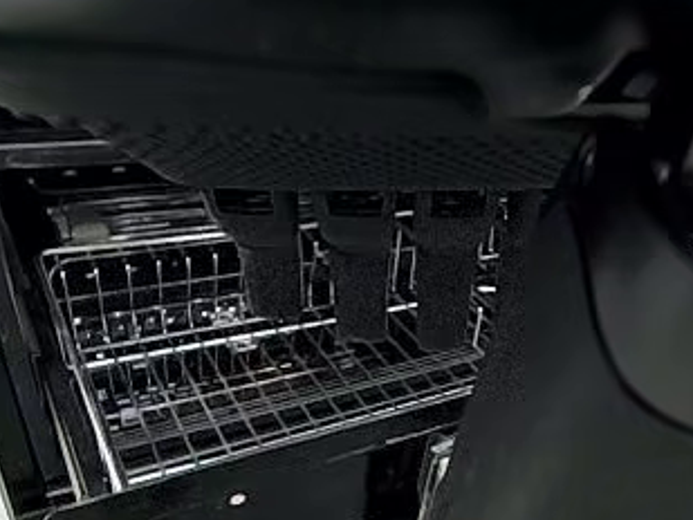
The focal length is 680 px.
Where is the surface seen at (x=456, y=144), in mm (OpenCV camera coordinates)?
(12, -12, 72)

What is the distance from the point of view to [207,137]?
0.073 m

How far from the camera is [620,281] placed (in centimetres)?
5.8

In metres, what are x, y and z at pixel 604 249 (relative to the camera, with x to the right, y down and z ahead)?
(0.023, -0.001, 0.060)

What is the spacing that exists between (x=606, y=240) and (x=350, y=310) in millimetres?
106

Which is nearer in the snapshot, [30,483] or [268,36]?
[268,36]

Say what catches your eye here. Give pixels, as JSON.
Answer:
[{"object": "rack", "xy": [245, 375]}]

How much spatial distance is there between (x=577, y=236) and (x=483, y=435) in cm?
2.7

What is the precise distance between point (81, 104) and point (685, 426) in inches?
2.43

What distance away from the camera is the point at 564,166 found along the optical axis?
7.1 centimetres

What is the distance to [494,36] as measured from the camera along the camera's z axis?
55mm

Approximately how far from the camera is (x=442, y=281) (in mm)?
147

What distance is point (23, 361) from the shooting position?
1.428 feet

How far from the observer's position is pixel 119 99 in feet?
0.216

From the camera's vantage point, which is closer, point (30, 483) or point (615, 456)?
point (615, 456)

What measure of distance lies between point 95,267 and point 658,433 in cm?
48.1

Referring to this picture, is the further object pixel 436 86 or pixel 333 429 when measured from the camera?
pixel 333 429

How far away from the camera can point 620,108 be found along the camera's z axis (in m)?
0.061
